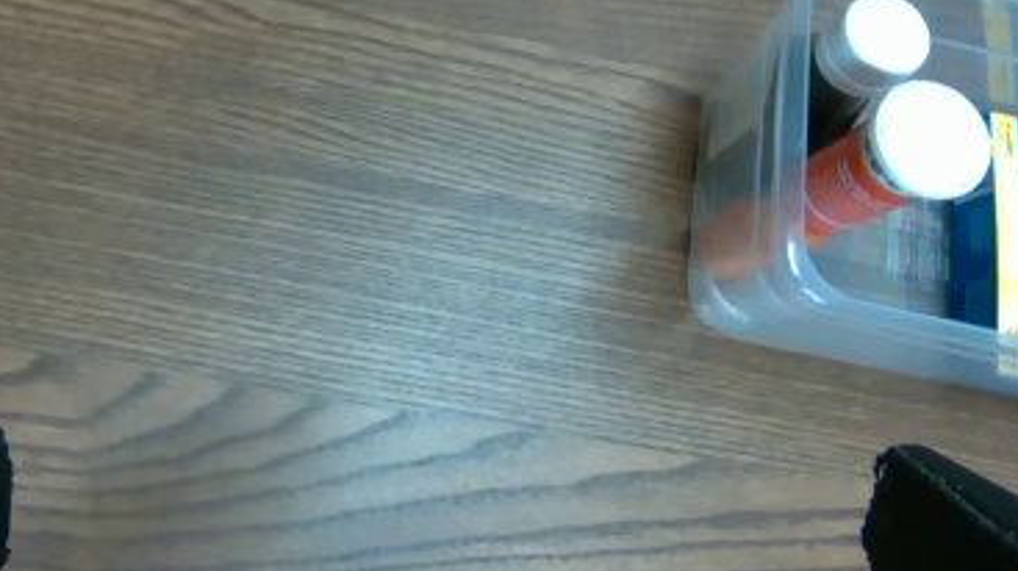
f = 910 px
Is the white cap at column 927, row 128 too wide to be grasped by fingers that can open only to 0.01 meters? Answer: Yep
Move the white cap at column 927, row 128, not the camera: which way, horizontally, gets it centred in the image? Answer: left
